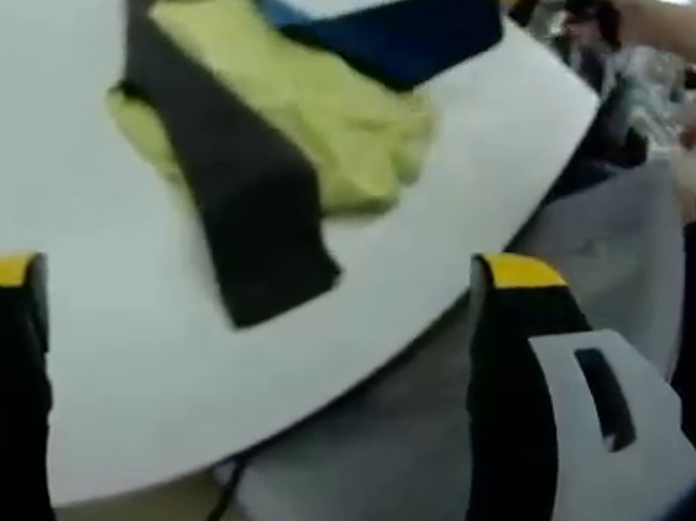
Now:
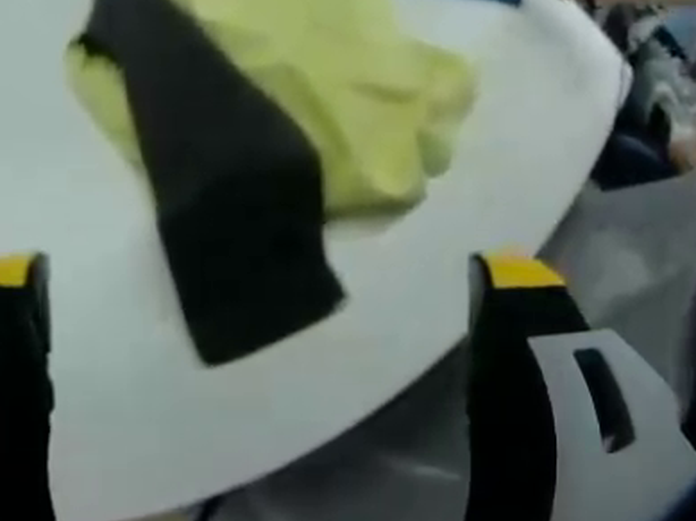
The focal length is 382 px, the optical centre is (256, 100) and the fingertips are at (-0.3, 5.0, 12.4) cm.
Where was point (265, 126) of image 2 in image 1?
[275, 148]
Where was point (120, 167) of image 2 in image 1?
[157, 181]
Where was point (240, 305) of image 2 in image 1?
[263, 279]
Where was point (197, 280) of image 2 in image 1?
[229, 261]
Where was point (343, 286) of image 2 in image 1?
[339, 265]
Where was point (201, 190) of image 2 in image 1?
[226, 196]
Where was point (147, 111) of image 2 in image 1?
[181, 139]
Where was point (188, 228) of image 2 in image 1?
[221, 218]
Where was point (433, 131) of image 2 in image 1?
[404, 152]
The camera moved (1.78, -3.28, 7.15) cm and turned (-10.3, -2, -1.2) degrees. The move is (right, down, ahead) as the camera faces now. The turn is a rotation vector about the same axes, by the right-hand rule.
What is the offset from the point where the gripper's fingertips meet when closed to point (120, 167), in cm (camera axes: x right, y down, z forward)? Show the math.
Match in image 1: (157, 181)
Lens distortion: small
With the camera's turn undone = (157, 181) rotated by (10.3, 2, 1.2) degrees = (172, 109)
Disparity in y = 109 − 167 = -58 px
Pixels from centre = 109 − 100 = 9 px
Depth = (focal length × move down − pixels from centre × move ahead) ÷ disparity = (382 × (-3.28) − 9 × 7.15) ÷ (-58) = (-1252.96 − 64.35) ÷ (-58) = -1317.31 ÷ (-58) = 22.7 cm
Right of the camera ≈ -8.5 cm
Down from the camera ≈ 4.2 cm
From the fingertips = (right, down, depth) − fingertips = (-8.5, 4.2, 22.7) − (-0.3, 5.0, 12.4) = (-8.2, -0.8, 10.3) cm
If I closed now, would that point be between the fingertips? no
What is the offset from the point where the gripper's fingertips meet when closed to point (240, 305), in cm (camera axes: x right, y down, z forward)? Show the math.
Match in image 1: (263, 279)
Lens distortion: significant, but it mostly cancels in the depth
With the camera's turn undone = (263, 279) rotated by (10.3, 2, 1.2) degrees = (273, 201)
Disparity in y = 201 − 305 = -104 px
Pixels from centre = 201 − 100 = 101 px
Depth = (focal length × move down − pixels from centre × move ahead) ÷ disparity = (382 × (-3.28) − 101 × 7.15) ÷ (-104) = (-1252.96 − 722.15) ÷ (-104) = -1975.11 ÷ (-104) = 19.0 cm
Right of the camera ≈ -0.9 cm
Down from the camera ≈ 11.4 cm
From the fingertips = (right, down, depth) − fingertips = (-0.9, 11.4, 19.0) − (-0.3, 5.0, 12.4) = (-0.6, 6.4, 6.6) cm
If I closed now, would that point be between the fingertips? no
